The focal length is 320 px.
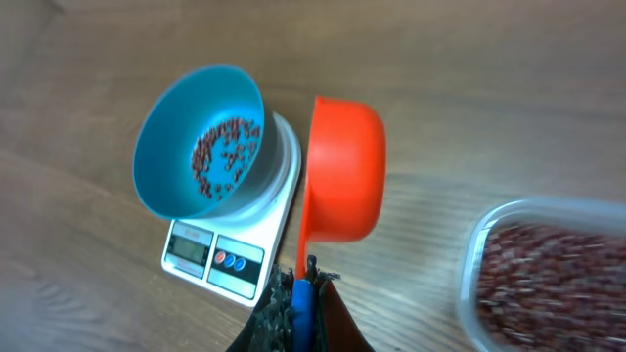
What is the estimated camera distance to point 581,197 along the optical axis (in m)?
0.266

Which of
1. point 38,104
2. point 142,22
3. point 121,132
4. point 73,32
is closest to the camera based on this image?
point 121,132

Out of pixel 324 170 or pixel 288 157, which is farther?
pixel 288 157

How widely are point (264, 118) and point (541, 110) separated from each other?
0.262m

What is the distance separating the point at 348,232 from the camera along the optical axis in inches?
4.47

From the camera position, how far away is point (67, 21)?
78.1 cm

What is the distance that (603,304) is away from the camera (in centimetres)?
21.0

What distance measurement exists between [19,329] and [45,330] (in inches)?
2.50

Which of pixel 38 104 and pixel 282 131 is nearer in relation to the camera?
pixel 282 131

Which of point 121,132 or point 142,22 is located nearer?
point 121,132

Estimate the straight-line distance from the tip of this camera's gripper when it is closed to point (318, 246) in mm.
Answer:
251

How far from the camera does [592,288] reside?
0.702 feet

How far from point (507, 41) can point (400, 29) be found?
4.69 inches

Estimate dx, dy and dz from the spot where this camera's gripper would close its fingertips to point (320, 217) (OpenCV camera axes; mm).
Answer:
(4, -20, 14)

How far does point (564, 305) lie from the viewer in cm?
21.6

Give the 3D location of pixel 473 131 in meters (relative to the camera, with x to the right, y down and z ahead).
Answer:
(0.164, -0.043, 0.318)

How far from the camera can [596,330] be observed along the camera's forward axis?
0.683 feet

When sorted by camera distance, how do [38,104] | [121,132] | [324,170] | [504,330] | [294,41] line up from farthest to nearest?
[38,104], [121,132], [294,41], [504,330], [324,170]

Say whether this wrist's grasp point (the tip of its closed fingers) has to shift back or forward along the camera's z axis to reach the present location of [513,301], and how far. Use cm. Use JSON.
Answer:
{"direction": "forward", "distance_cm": 13.0}

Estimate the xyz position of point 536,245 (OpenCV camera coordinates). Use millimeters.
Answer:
(165, 52, 230)

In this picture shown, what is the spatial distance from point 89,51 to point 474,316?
84.2 cm

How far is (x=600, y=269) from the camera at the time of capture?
0.215 metres

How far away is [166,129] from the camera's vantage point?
0.374 metres

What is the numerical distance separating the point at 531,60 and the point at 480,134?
0.307ft

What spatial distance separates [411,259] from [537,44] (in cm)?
25.5

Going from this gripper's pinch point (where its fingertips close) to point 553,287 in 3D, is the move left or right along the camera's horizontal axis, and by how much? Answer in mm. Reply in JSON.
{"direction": "right", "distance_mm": 170}

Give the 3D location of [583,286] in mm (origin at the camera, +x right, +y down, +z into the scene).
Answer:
(187, 77, 216)
